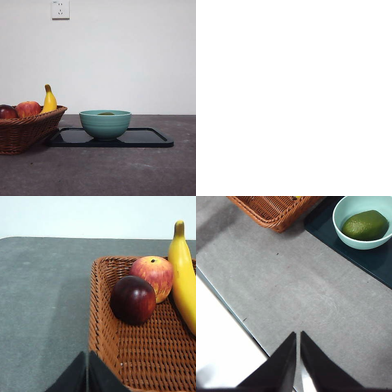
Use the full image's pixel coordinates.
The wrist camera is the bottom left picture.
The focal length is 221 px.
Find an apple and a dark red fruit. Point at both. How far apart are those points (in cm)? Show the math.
Apple: pixel (153, 276), depth ≈ 33.1 cm
Dark red fruit: pixel (132, 299), depth ≈ 29.3 cm
Difference across the image ≈ 5.2 cm
Depth difference = 33.1 − 29.3 = 3.8 cm
Total distance = √(difference across the image² + depth difference²) = √(5.2² + 3.8²) = 6.4 cm
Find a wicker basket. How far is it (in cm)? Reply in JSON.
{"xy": [162, 372], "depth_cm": 25.1}
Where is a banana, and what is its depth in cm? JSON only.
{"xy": [191, 291], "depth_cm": 32.2}
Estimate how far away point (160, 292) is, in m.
0.341
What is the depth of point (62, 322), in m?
0.340
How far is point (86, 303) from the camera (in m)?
0.384
